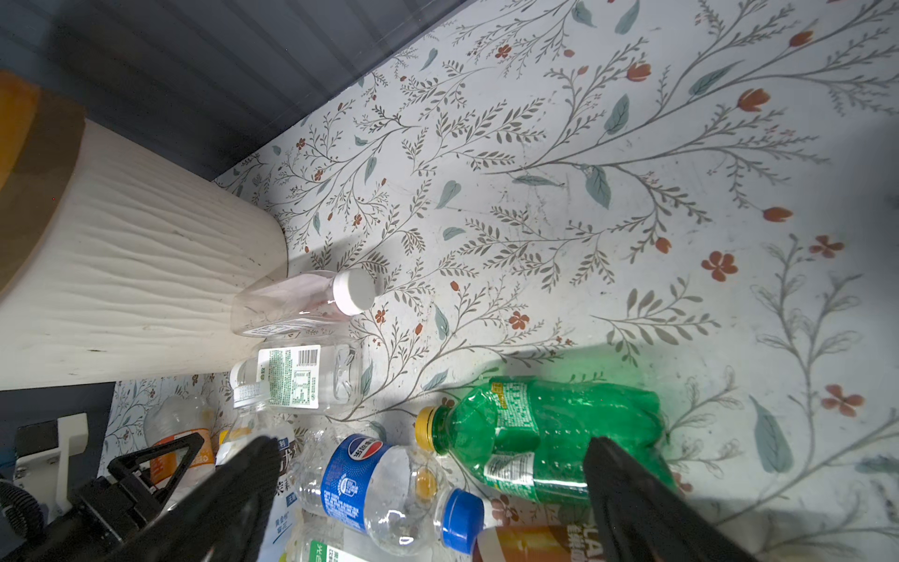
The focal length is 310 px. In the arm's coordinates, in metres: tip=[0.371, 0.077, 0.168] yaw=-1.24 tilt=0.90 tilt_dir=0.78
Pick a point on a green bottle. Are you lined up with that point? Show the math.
Green bottle: at (559, 428)
Going straight down, the gripper lands at: (531, 421)
Gap right in the picture ≈ 0.017 m
Gap up in the picture ≈ -0.003 m
Picture right, in the arm's axes = (cos(yaw), sin(yaw)) = (cos(-1.24), sin(-1.24)) = (0.325, -0.946)
Picture up, in the arm's axes = (-sin(yaw), cos(yaw)) = (0.946, 0.325)
Move = gap right × picture right + gap up × picture up = 0.017 × (0.325, -0.946) + (-0.003) × (0.946, 0.325) = (0.003, -0.017) m
Goal = tip + move = (0.371, 0.077) + (0.003, -0.017) = (0.374, 0.060) m
Distance to move = √(0.003² + (-0.017)²) = 0.017 m
Lined up (within 0.02 m)? 0.017 < 0.02, so yes
